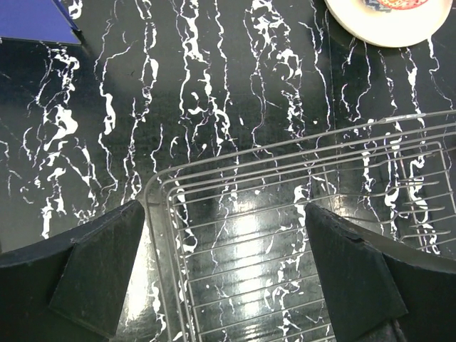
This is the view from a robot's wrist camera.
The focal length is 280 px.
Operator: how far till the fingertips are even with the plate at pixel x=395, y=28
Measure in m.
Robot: 0.343 meters more.
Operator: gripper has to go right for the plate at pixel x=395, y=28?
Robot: Yes.
